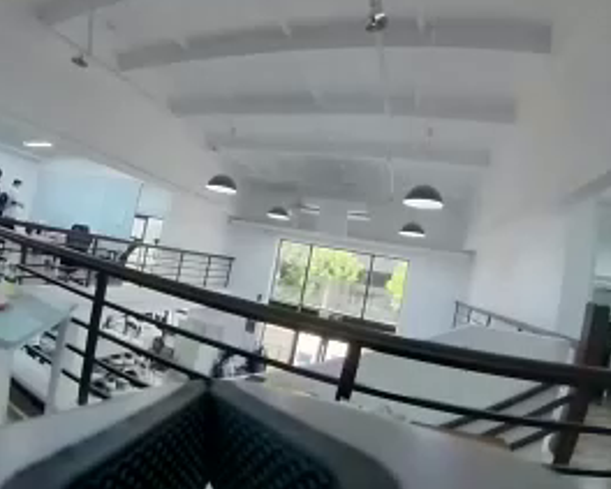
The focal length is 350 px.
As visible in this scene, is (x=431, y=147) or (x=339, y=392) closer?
(x=339, y=392)

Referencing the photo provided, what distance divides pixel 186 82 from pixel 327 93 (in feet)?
7.187

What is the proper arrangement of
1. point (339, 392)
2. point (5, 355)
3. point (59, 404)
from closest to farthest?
point (5, 355)
point (339, 392)
point (59, 404)

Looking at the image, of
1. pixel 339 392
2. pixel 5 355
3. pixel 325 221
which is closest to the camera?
pixel 5 355

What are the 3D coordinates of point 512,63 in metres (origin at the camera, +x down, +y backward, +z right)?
(-1.921, -3.532, 2.422)

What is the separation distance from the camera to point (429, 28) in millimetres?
3290

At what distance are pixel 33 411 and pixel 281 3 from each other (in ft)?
13.305

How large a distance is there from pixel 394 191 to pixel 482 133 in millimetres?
2010

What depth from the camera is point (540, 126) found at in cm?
370.4

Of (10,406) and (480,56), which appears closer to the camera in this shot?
(10,406)

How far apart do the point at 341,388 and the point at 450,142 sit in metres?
5.206

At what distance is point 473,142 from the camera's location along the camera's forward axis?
5.455 m

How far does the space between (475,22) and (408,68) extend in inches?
40.32

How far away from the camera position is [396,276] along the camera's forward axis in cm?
696.2

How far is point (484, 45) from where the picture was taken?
319.6 cm

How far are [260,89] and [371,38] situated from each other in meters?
2.068

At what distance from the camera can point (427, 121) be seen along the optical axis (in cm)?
498.8

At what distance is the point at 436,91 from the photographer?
4417 millimetres

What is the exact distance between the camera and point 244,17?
3.360 m

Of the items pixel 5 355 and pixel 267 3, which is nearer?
pixel 5 355

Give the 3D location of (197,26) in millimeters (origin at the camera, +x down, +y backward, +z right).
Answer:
(-2582, -3518, -1178)

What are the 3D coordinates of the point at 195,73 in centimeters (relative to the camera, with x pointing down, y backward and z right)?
(-250.1, -452.7, -152.5)

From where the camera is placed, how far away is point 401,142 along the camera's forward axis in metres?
5.882
